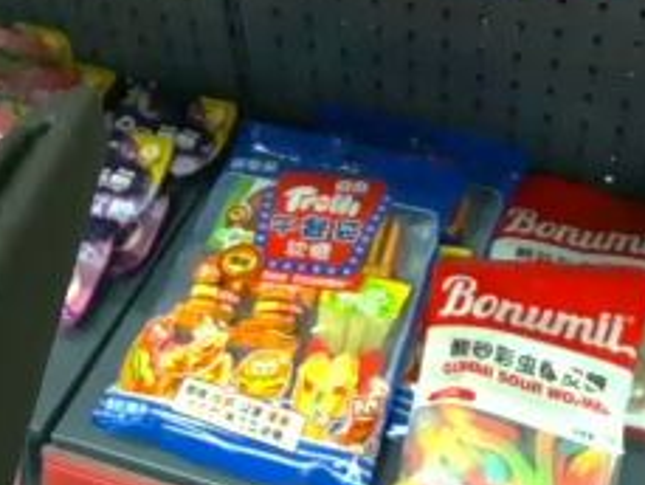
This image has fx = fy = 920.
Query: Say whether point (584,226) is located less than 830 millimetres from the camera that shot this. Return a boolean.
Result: True
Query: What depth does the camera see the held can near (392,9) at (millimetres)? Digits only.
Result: Can't see any held can.
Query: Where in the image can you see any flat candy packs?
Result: (302,334)
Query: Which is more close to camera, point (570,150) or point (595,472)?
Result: point (595,472)
